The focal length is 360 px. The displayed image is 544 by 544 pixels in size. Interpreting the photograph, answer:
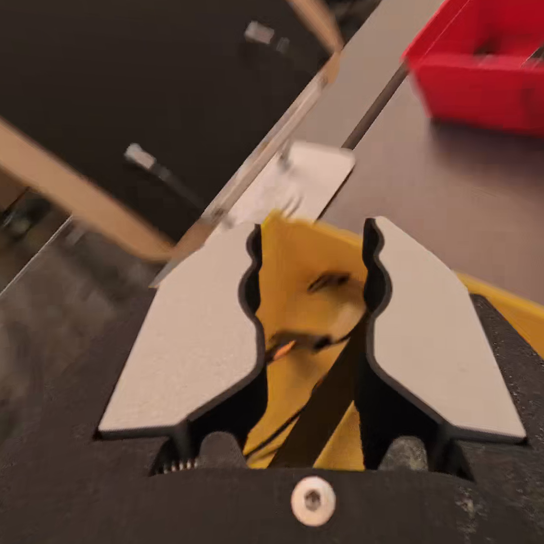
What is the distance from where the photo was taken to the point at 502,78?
12.95 inches

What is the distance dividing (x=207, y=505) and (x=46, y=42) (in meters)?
0.371

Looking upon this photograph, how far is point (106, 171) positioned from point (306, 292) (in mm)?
239

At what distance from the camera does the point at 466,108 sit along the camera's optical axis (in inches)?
15.83

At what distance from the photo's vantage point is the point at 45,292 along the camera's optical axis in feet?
7.498

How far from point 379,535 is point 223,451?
0.026 metres

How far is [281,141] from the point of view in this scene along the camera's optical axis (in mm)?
370

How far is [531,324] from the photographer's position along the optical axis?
0.735ft

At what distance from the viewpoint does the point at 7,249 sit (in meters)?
2.894

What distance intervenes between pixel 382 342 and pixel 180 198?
1.021 ft

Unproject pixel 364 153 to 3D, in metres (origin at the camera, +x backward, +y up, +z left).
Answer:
(-0.496, 0.173, -0.137)

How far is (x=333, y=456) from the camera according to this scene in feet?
1.088

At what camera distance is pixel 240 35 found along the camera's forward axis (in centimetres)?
35.5

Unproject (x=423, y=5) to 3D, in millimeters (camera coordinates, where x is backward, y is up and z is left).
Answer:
(-606, 499, -285)

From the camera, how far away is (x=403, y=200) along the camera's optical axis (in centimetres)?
42.5

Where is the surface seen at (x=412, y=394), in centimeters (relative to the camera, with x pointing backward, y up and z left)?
(-6.6, -2.2, -2.7)
